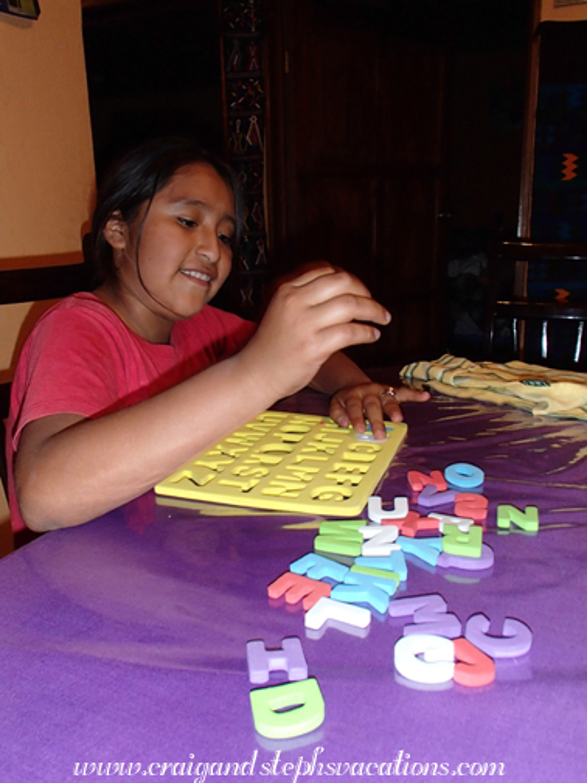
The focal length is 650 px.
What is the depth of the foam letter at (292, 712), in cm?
37.6
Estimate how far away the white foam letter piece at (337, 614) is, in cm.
46.9
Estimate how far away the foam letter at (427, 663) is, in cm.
42.2
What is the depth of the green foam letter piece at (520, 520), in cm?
63.0
